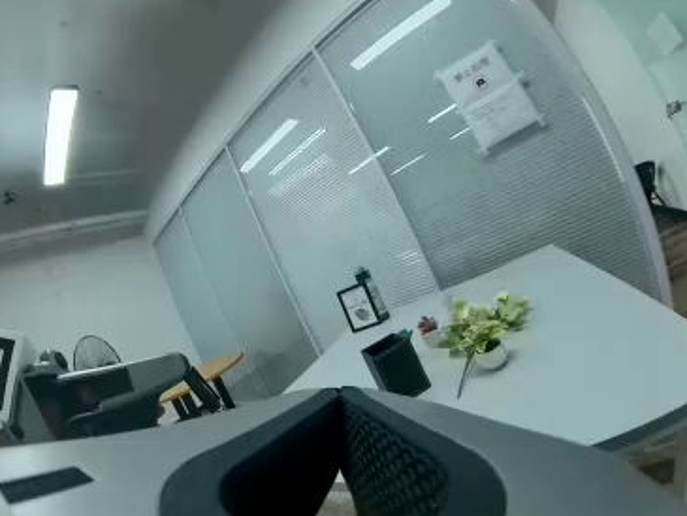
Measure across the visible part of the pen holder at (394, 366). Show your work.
Physical size ≈ 9.9 cm
Edge pixels: (373, 377), (419, 358)
Apparent size = √((419 − 373)² + (377 − 358)²) = 50 px
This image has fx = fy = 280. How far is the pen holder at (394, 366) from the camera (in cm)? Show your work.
Depth = focal length × physical size / apparent size = 280 × 9.9 / 50 = 55.4 cm
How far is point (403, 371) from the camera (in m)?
0.535
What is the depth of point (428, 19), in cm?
125.2
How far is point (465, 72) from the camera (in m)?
1.225
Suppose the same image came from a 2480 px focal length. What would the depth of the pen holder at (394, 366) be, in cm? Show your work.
Depth = focal length × physical size / apparent size = 2480 × 9.9 / 50 = 491.0 cm
